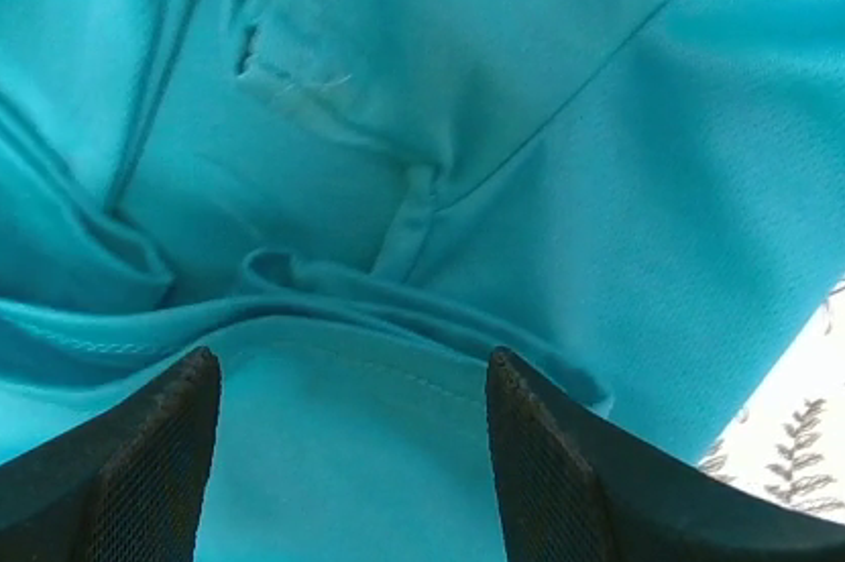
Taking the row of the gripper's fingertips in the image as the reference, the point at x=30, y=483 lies below it.
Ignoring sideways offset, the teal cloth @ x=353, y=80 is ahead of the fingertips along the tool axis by 4.1 centimetres.
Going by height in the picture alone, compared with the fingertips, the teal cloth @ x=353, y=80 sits higher.
